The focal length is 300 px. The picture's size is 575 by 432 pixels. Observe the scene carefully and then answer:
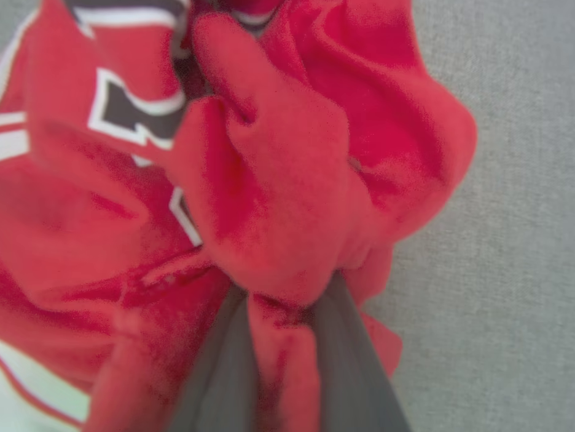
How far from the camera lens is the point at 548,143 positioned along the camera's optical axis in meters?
0.12

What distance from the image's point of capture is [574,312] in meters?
0.11

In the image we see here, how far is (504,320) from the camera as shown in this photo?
11.4cm

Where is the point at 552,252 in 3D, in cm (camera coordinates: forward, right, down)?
(11.6, 11.1, 1.5)

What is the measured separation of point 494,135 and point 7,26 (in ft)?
0.79

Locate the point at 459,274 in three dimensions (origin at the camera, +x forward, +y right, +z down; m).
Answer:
(0.117, 0.069, 0.023)

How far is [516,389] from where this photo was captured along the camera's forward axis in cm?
11.2

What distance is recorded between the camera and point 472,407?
11.2 cm

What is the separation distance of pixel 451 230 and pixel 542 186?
4.7 centimetres

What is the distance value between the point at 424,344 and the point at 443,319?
0.041ft

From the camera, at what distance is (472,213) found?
0.12 m

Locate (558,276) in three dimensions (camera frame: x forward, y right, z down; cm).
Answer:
(11.5, 11.2, 2.5)

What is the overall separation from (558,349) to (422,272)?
0.07 metres

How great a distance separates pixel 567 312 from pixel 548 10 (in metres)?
0.15

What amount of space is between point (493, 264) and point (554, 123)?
0.07 m

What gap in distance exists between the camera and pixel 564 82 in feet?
0.41

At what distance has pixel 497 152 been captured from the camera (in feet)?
0.40

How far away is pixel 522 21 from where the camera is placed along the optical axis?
0.13m
